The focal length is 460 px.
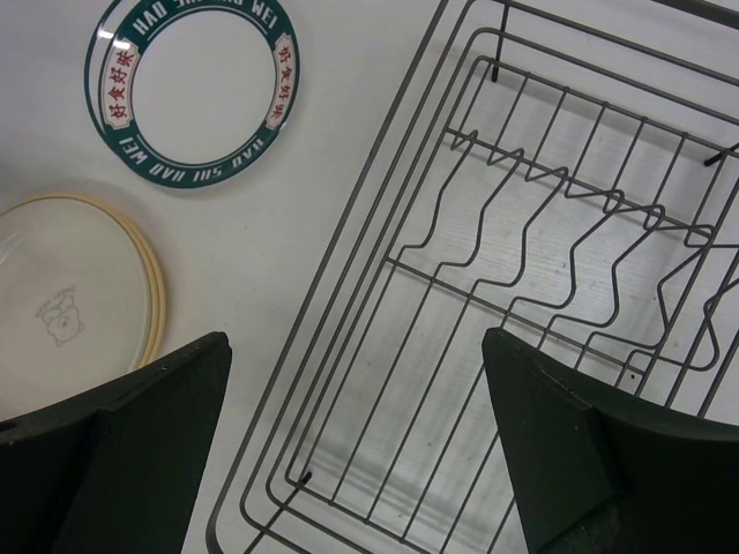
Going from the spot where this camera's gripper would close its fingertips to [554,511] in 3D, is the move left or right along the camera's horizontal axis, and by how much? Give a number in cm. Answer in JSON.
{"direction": "right", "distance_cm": 4.3}

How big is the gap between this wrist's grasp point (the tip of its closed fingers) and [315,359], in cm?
23.4

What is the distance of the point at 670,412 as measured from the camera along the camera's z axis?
3.14 inches

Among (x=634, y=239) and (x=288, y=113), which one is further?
(x=288, y=113)

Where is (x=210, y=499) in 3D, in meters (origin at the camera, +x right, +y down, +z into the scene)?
(-0.136, 0.185, 0.384)

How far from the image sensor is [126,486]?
0.284 ft

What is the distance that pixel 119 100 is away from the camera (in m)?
0.395

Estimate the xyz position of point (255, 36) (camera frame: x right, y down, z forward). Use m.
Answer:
(-0.098, -0.206, 0.382)

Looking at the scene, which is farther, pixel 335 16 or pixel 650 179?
pixel 335 16

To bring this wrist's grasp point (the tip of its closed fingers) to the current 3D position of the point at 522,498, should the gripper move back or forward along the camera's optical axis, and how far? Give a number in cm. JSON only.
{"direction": "back", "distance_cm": 3.7}

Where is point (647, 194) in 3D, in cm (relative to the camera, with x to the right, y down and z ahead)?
(21.0, -6.6, 34.5)

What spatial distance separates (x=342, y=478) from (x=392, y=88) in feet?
1.048

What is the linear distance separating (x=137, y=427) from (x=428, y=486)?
0.311m

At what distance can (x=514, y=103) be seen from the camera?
0.359 metres

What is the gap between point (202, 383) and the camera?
124 mm

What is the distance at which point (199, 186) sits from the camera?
383 millimetres

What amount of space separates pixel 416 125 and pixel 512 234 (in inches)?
4.60

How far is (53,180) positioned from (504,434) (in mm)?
452

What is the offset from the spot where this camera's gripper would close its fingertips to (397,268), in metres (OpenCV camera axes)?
(0.026, -0.029, 0.219)

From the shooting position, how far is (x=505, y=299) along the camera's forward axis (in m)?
0.356

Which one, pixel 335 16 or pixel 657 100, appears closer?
pixel 657 100

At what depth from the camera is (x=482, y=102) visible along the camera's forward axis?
1.189ft

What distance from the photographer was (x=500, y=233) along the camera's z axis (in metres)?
0.358

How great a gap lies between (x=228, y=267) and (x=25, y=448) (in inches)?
13.17

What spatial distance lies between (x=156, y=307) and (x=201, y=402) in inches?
11.61
